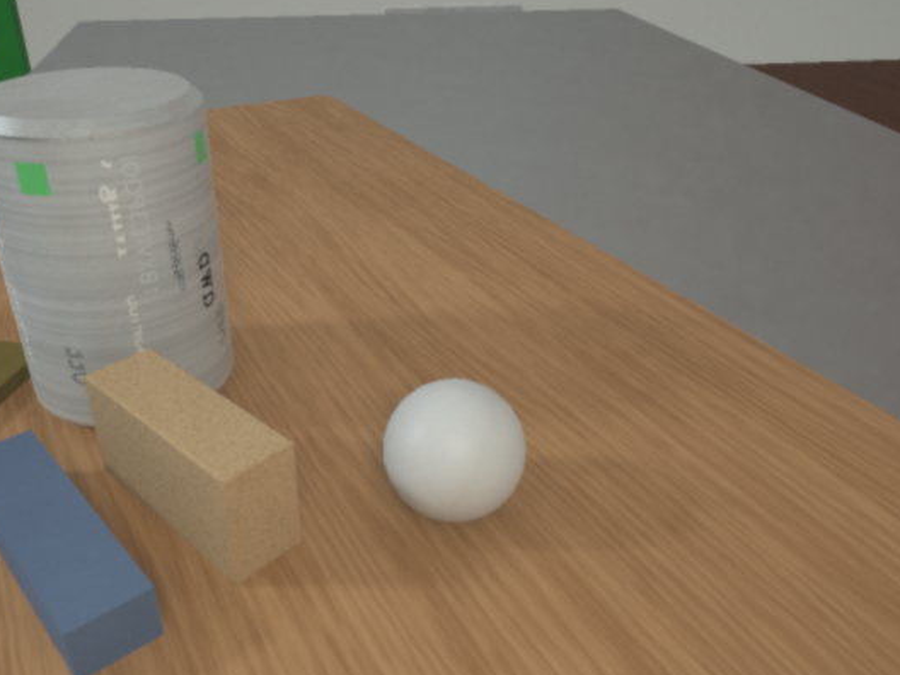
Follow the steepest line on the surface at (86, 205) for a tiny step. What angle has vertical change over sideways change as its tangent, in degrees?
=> 90°.
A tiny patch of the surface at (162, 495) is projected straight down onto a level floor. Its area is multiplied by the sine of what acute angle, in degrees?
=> 0°.
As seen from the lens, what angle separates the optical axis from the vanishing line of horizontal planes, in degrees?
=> 30°.
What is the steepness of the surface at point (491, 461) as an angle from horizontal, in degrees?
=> 64°.
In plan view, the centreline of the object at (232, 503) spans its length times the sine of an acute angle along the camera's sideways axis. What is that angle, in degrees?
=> 51°.
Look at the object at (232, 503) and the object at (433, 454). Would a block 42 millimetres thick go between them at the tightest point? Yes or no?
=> No.
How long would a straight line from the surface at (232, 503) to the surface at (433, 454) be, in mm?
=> 56 millimetres.
